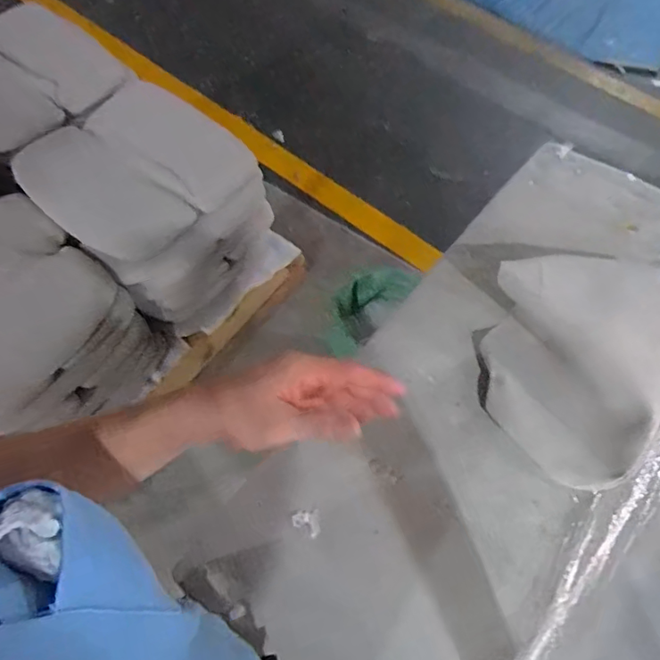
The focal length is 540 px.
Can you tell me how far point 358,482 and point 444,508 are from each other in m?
0.118

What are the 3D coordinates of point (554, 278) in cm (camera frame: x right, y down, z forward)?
(31.9, -7.3, 75.9)

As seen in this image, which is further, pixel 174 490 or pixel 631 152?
pixel 631 152

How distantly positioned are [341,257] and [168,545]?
4.965 ft

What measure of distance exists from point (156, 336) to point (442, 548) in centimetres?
97.7

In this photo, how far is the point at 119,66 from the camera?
1.437 meters

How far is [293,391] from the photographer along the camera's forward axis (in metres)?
0.418

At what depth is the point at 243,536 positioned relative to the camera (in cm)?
67.7

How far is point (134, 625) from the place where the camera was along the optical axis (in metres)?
0.288

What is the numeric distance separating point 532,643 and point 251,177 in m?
1.107

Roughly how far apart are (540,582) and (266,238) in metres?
1.246

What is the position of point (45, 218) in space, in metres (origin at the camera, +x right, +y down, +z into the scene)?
(-0.632, -0.249, 1.208)

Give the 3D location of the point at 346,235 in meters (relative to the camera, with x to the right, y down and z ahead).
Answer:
(0.062, -0.357, 2.021)

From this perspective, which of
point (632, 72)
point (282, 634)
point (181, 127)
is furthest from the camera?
point (632, 72)

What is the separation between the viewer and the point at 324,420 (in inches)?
15.90

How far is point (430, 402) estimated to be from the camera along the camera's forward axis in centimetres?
76.3

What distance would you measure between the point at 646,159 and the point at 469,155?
63.1 centimetres

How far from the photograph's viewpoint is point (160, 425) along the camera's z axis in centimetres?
40.4

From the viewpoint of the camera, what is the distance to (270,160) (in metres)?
1.946

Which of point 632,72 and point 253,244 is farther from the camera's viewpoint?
point 632,72

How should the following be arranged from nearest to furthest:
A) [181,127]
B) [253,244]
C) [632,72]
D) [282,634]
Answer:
[282,634], [181,127], [253,244], [632,72]

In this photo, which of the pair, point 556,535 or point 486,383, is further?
point 486,383

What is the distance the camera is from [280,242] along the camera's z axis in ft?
5.549
